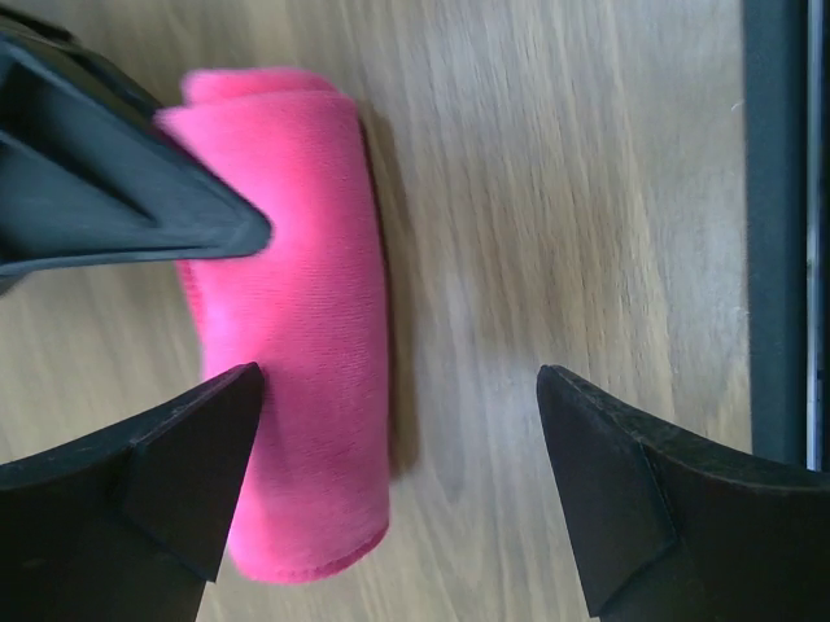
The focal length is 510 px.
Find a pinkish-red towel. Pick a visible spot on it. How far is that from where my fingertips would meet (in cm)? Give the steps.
Where the fingertips would meet: pixel (398, 373), depth ≈ 14.9 cm
Pinkish-red towel: pixel (298, 307), depth ≈ 16.2 cm
Forward = object depth - fingertip depth = 16.2 - 14.9 = 1.3 cm
Right of the fingertips ≈ -3.2 cm
Down from the fingertips ≈ -2.0 cm
Distance = sqrt(forward^2 + right^2 + down^2) = sqrt(1.3^2 + (-3.2)^2 + (-2.0)^2) = 4.0 cm
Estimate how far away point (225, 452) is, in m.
0.123
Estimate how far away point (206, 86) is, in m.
0.151
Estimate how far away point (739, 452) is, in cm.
8.3
